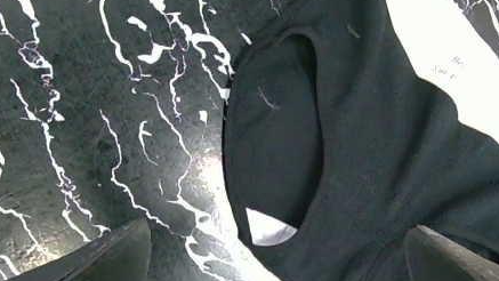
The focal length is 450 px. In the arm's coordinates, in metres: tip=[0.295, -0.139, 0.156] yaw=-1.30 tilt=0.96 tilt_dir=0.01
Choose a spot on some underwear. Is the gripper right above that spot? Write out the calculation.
Underwear: pixel (376, 165)
Where the gripper would land: (202, 217)
Offset right in the picture ≈ 0.127 m
Offset up in the picture ≈ 0.038 m
Picture right, in the arm's axes = (cos(yaw), sin(yaw)) = (cos(-1.30), sin(-1.30)) = (0.267, -0.964)
Picture up, in the arm's axes = (-sin(yaw), cos(yaw)) = (0.964, 0.267)
Move = offset right · picture right + offset up · picture up = 0.127 · (0.267, -0.964) + 0.038 · (0.964, 0.267) = (0.071, -0.112) m
New position = tip + move = (0.295, -0.139) + (0.071, -0.112) = (0.366, -0.251) m
Length of the move = √(0.071² + (-0.112)²) = 0.133 m
Lined up (within 0.02 m)? 0.133 ≥ 0.02, so no
